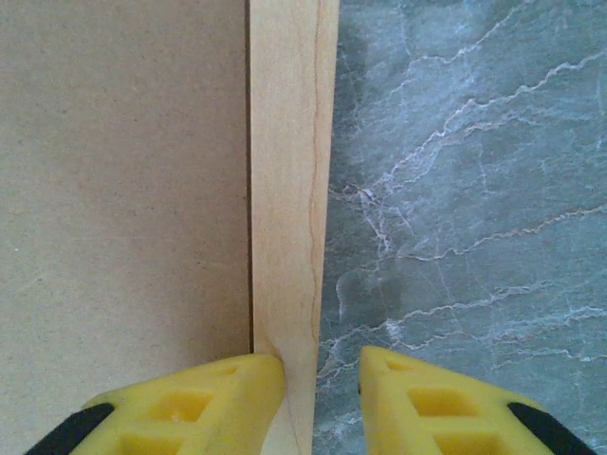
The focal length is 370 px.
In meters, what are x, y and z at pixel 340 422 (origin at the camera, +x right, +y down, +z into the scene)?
(0.010, 0.062, 0.115)

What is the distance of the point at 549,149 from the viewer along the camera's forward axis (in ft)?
0.28

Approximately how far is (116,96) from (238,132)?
0.078ft

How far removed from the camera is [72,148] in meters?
0.07

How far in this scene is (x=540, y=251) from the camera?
0.10m

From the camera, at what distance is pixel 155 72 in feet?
0.23

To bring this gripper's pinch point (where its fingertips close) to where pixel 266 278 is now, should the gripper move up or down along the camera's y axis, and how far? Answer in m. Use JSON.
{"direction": "up", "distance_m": 0.024}

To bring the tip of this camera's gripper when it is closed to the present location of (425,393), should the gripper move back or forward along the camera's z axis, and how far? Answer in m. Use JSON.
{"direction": "back", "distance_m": 0.022}

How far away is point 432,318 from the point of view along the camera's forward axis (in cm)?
10.2

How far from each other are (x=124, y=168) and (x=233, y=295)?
36 millimetres

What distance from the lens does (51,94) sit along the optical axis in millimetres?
69

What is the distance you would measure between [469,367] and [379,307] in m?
0.04

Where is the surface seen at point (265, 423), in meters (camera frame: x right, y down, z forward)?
(-0.010, 0.048, 0.089)

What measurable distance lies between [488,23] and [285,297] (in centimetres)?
7.2

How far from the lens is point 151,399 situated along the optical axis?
0.07 m

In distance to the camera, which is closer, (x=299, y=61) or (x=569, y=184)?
(x=299, y=61)

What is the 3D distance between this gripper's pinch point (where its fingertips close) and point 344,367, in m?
0.02

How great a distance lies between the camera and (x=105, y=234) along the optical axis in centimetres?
8.0

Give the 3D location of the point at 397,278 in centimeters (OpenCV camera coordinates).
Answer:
(2.4, 1.4, 9.7)

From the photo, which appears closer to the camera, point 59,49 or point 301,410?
point 59,49

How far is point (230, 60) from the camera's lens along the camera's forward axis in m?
0.07

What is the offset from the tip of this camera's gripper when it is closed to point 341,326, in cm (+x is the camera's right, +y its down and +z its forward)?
(0.9, -0.7, 0.9)

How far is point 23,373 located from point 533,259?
0.438 ft

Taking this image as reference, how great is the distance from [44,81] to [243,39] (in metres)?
0.04
